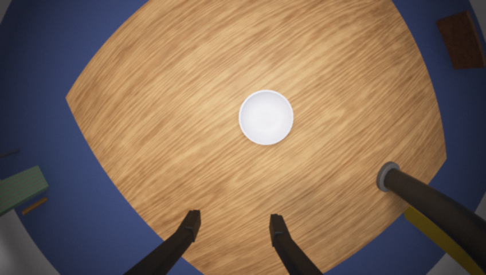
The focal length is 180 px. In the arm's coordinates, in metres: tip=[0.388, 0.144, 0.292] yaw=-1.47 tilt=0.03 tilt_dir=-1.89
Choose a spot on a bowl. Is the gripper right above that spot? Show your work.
Bowl: at (266, 117)
Spot straight below the gripper: (239, 147)
Gap right in the picture ~ 0.053 m
Gap up in the picture ~ 0.068 m
Picture right, in the arm's axes = (cos(yaw), sin(yaw)) = (cos(-1.47), sin(-1.47)) = (0.101, -0.995)
Picture up, in the arm's axes = (-sin(yaw), cos(yaw)) = (0.995, 0.101)
Move = gap right * picture right + gap up * picture up = 0.053 * (0.101, -0.995) + 0.068 * (0.995, 0.101) = (0.073, -0.046) m
New position = tip + move = (0.388, 0.144) + (0.073, -0.046) = (0.461, 0.098) m
Length of the move = sqrt(0.073**2 + (-0.046)**2) = 0.086 m
Lined up (within 0.02 m)? 0.086 >= 0.02, so no
